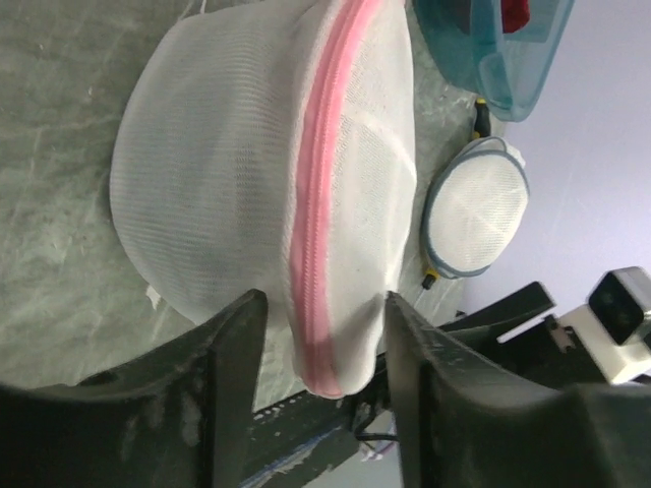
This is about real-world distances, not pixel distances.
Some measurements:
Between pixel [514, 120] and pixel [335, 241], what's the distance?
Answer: Roughly 38.3 cm
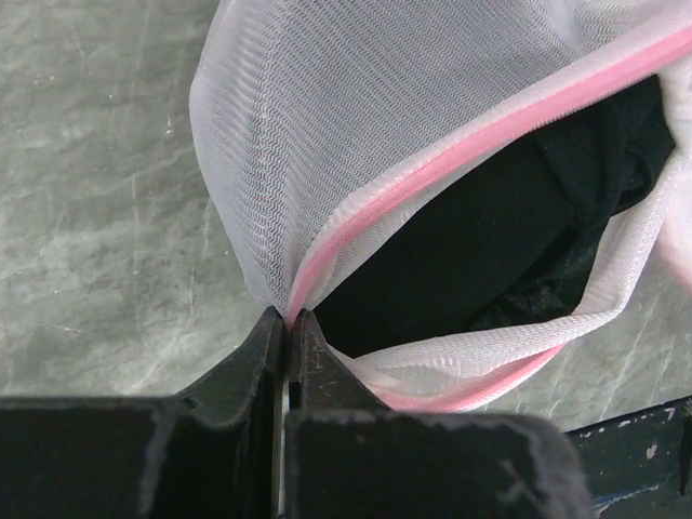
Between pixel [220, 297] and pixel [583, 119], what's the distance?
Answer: Roughly 15.7 cm
